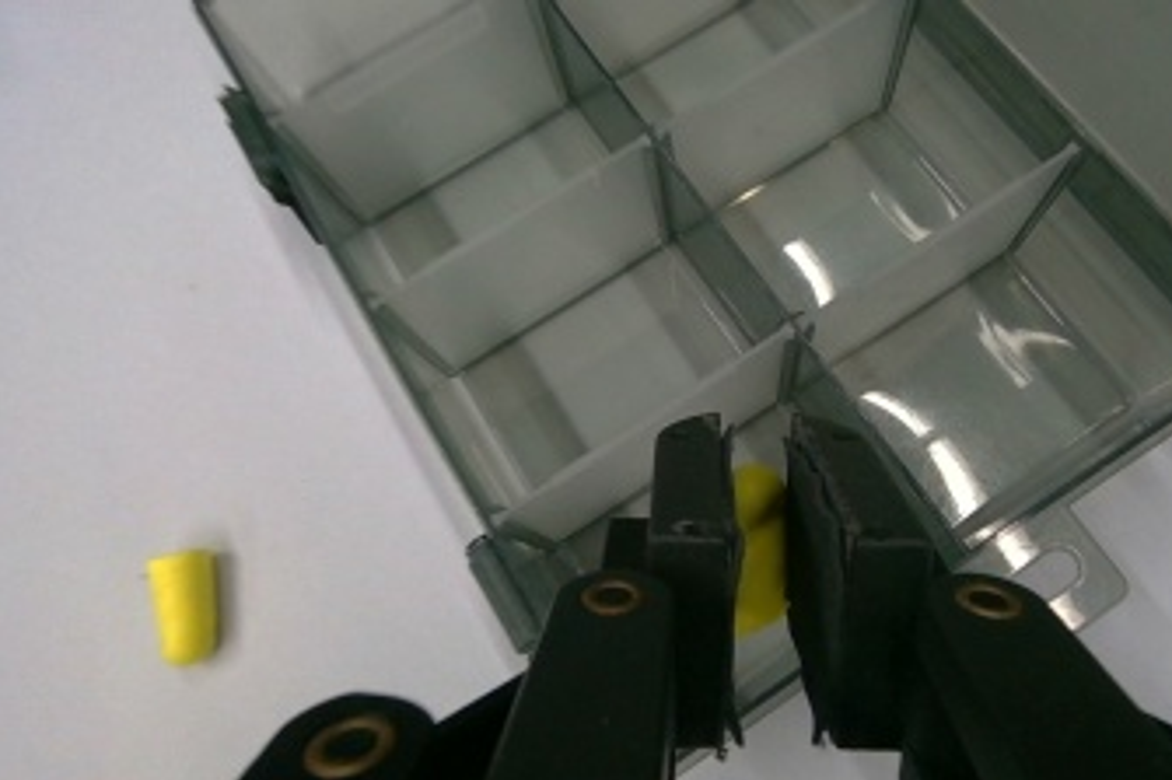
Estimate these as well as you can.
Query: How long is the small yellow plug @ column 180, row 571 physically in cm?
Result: 2.3 cm
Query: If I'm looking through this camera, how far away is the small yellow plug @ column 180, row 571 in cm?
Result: 16.6 cm
